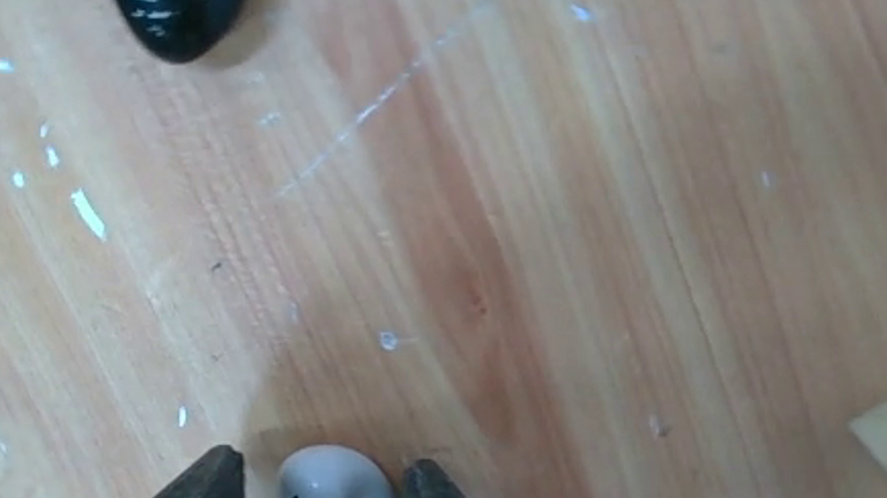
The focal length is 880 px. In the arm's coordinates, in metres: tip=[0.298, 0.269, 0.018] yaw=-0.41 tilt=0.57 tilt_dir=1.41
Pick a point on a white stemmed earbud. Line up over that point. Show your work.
White stemmed earbud: pixel (331, 480)
Spot straight below the gripper: (321, 468)
Error right in the image ≈ 0.001 m
Error up in the image ≈ -0.003 m
Image right, in the arm's axes = (cos(yaw), sin(yaw)) = (cos(-0.41), sin(-0.41)) = (0.917, -0.399)
Image up, in the arm's axes = (-sin(yaw), cos(yaw)) = (0.399, 0.917)
Move = error right × image right + error up × image up = 0.001 × (0.917, -0.399) + (-0.003) × (0.399, 0.917) = (0.000, -0.003) m
New position = tip + move = (0.298, 0.269) + (0.000, -0.003) = (0.298, 0.266) m
Distance to move = √(0.000² + (-0.003)²) = 0.003 m
Already lined up (within 0.02 m)? 0.003 < 0.02, so yes
